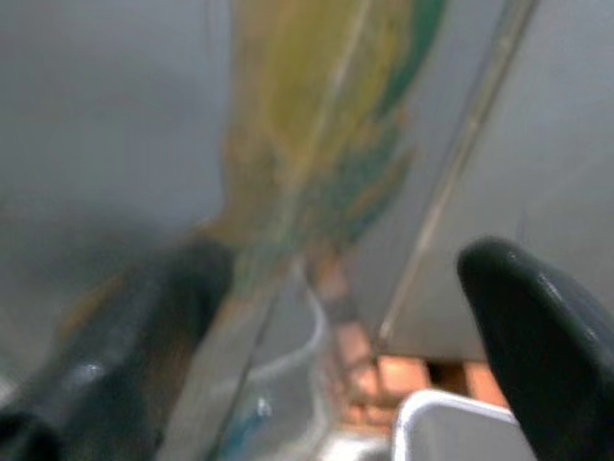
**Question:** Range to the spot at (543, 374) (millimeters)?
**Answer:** 71 millimeters

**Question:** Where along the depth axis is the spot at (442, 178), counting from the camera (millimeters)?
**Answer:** 495 millimeters

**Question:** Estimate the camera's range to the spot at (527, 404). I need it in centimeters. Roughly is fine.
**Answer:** 8 centimeters

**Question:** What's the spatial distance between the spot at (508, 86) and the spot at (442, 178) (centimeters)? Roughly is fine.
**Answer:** 13 centimeters

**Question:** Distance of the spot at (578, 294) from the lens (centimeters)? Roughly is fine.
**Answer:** 7 centimeters

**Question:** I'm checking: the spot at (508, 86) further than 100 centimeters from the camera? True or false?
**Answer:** false

